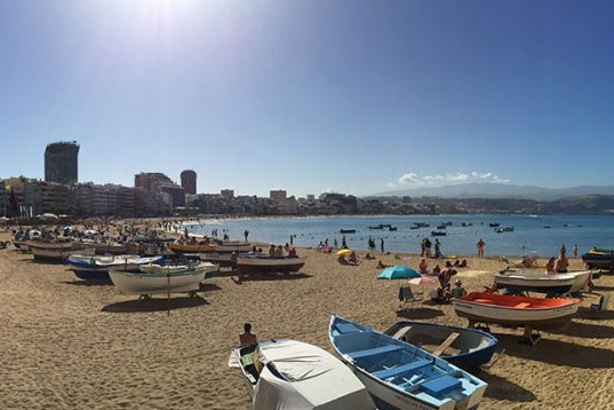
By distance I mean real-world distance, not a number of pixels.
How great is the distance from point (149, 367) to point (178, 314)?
5.78 m

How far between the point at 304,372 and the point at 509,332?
908cm

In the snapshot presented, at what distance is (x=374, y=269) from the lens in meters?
28.8

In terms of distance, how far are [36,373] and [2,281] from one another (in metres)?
17.3

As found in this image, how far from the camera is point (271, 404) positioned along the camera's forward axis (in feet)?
19.6

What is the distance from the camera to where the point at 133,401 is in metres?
8.43

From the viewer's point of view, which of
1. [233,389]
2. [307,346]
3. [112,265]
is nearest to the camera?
[307,346]

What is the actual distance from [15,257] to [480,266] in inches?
1471

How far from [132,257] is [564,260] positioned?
24939mm

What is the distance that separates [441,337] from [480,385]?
138 inches

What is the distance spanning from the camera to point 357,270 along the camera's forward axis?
93.9ft

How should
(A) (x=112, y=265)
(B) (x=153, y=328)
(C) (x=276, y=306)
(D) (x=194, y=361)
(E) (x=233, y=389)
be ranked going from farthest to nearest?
1. (A) (x=112, y=265)
2. (C) (x=276, y=306)
3. (B) (x=153, y=328)
4. (D) (x=194, y=361)
5. (E) (x=233, y=389)

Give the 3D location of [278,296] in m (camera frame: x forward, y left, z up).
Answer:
(19.43, 1.27, -4.09)

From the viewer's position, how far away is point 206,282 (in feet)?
76.5

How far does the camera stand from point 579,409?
7.86 meters

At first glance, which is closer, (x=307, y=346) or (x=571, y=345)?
(x=307, y=346)

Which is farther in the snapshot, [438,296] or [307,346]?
[438,296]

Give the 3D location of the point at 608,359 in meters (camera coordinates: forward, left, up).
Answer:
(10.36, -7.39, -3.77)

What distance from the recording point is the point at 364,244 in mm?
70944

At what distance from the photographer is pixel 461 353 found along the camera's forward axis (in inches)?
386

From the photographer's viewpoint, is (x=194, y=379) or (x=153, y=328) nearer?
(x=194, y=379)

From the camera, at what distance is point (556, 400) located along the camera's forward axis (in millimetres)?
8274

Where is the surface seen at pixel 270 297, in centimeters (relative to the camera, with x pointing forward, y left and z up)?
(1914, 160, -407)
